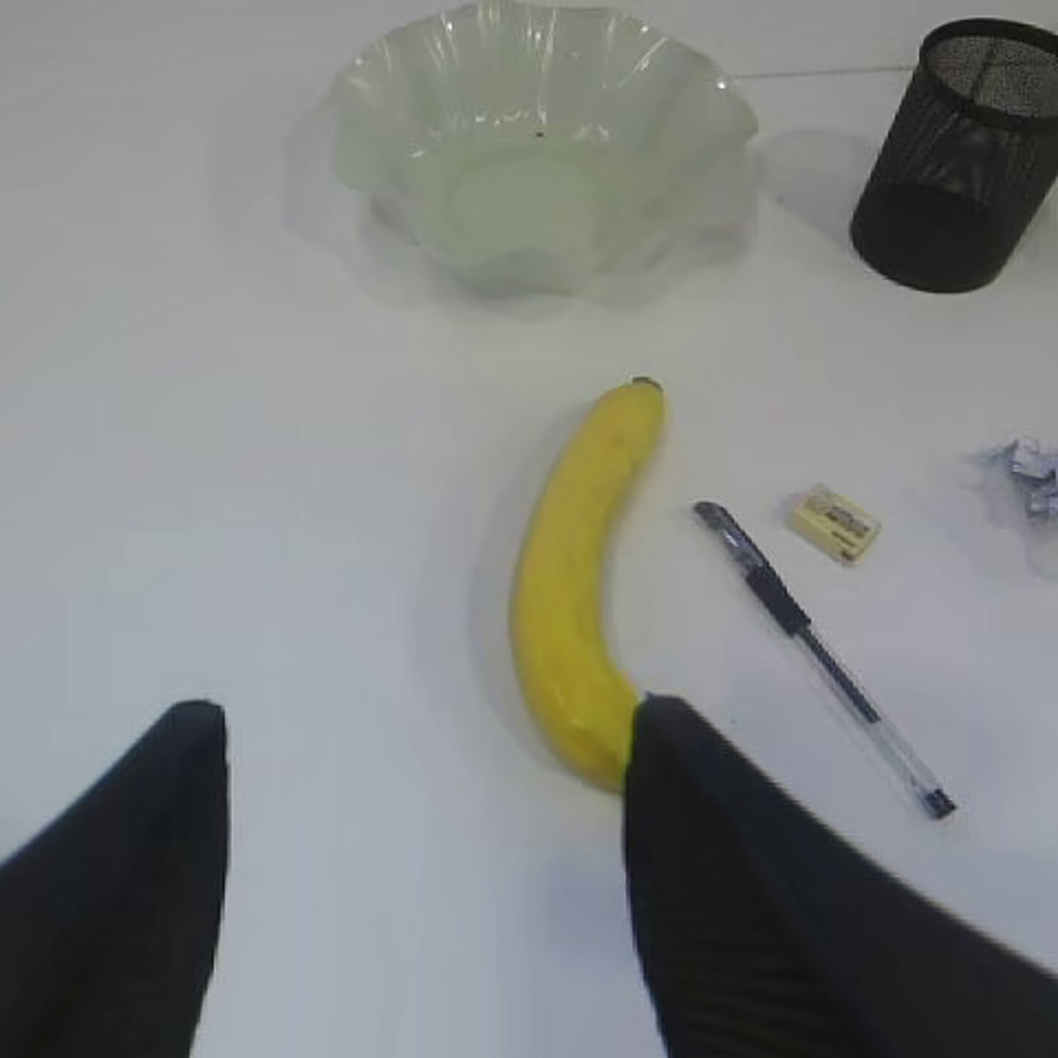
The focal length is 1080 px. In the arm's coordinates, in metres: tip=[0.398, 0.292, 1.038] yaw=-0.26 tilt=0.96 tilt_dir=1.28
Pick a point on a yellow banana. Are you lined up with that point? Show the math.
Yellow banana: pixel (585, 704)
Going straight down, the gripper lands: below the picture
Offset right in the picture ≈ 0.071 m
Offset up in the picture ≈ 0.112 m
Picture right, in the arm's axes = (cos(yaw), sin(yaw)) = (cos(-0.26), sin(-0.26)) = (0.966, -0.257)
Picture up, in the arm's axes = (-sin(yaw), cos(yaw)) = (0.257, 0.966)
Move = offset right × picture right + offset up × picture up = 0.071 × (0.966, -0.257) + 0.112 × (0.257, 0.966) = (0.097, 0.090) m
Goal = tip + move = (0.398, 0.292) + (0.097, 0.090) = (0.495, 0.382) m
Length of the move = √(0.097² + 0.090²) = 0.132 m
Lined up (within 0.02 m)? 0.132 ≥ 0.02, so no
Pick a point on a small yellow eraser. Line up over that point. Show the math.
Small yellow eraser: pixel (829, 519)
Going straight down, the gripper lands: below the picture
Offset right in the picture ≈ 0.186 m
Offset up in the picture ≈ 0.207 m
Picture right, in the arm's axes = (cos(yaw), sin(yaw)) = (cos(-0.26), sin(-0.26)) = (0.966, -0.257)
Picture up, in the arm's axes = (-sin(yaw), cos(yaw)) = (0.257, 0.966)
Move = offset right × picture right + offset up × picture up = 0.186 × (0.966, -0.257) + 0.207 × (0.257, 0.966) = (0.233, 0.152) m
Goal = tip + move = (0.398, 0.292) + (0.233, 0.152) = (0.631, 0.444) m
Length of the move = √(0.233² + 0.152²) = 0.278 m
Already lined up (within 0.02 m)? 0.278 ≥ 0.02, so no
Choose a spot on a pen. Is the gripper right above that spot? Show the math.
Pen: pixel (761, 574)
Going straight down, the gripper lands: below the picture
Offset right in the picture ≈ 0.153 m
Offset up in the picture ≈ 0.182 m
Picture right, in the arm's axes = (cos(yaw), sin(yaw)) = (cos(-0.26), sin(-0.26)) = (0.966, -0.257)
Picture up, in the arm's axes = (-sin(yaw), cos(yaw)) = (0.257, 0.966)
Move = offset right × picture right + offset up × picture up = 0.153 × (0.966, -0.257) + 0.182 × (0.257, 0.966) = (0.195, 0.136) m
Goal = tip + move = (0.398, 0.292) + (0.195, 0.136) = (0.593, 0.428) m
Length of the move = √(0.195² + 0.136²) = 0.238 m
Lined up (within 0.02 m)? 0.238 ≥ 0.02, so no
